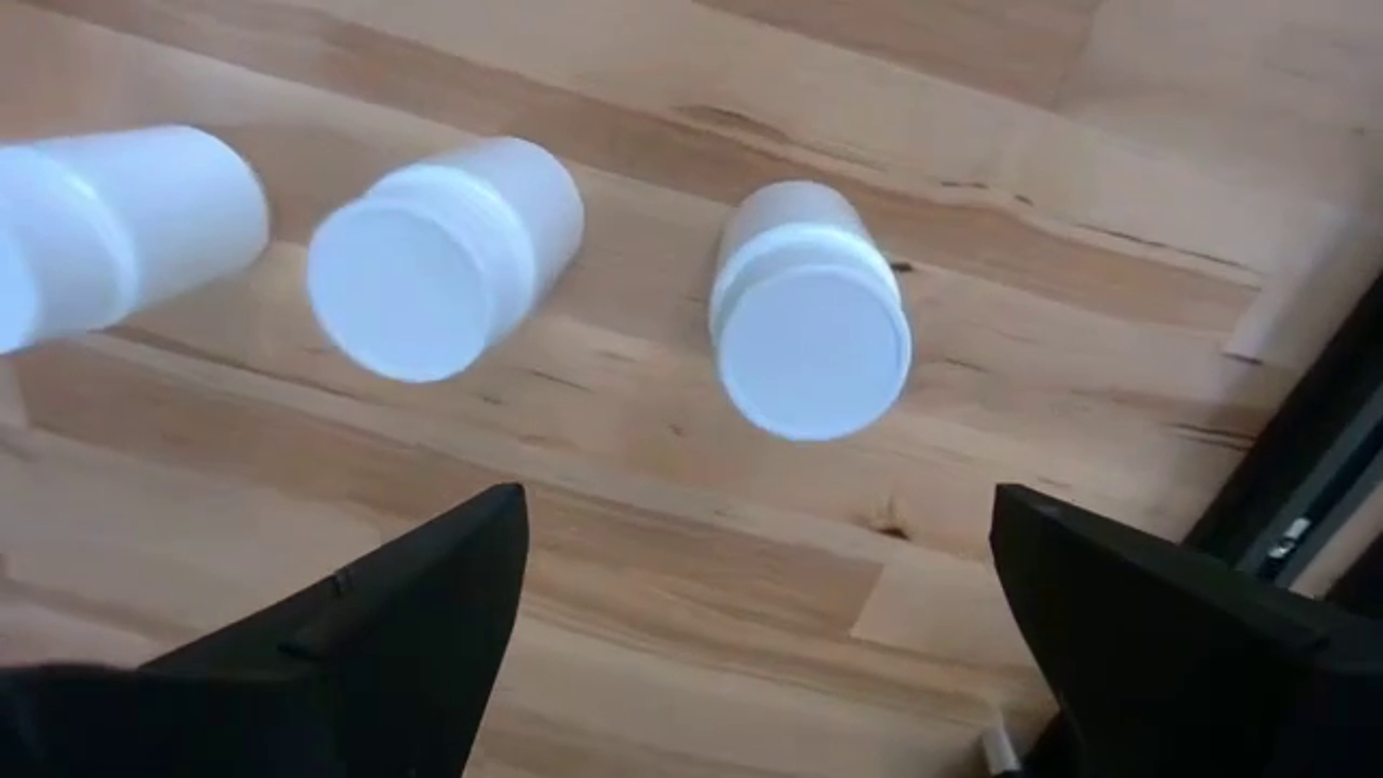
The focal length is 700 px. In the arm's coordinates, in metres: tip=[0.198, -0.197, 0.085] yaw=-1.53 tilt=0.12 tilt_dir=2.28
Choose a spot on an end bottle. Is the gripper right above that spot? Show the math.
End bottle: at (811, 336)
Going straight down, the gripper lands at: (772, 425)
Offset right in the image ≈ 0.007 m
Offset up in the image ≈ 0.018 m
Image right, in the arm's axes = (cos(yaw), sin(yaw)) = (cos(-1.53), sin(-1.53)) = (0.041, -0.999)
Image up, in the arm's axes = (-sin(yaw), cos(yaw)) = (0.999, 0.041)
Move = offset right × image right + offset up × image up = 0.007 × (0.041, -0.999) + 0.018 × (0.999, 0.041) = (0.018, -0.006) m
Goal = tip + move = (0.198, -0.197) + (0.018, -0.006) = (0.216, -0.203) m
Length of the move = √(0.018² + (-0.006)²) = 0.019 m
Lined up (within 0.02 m)? 0.019 < 0.02, so yes
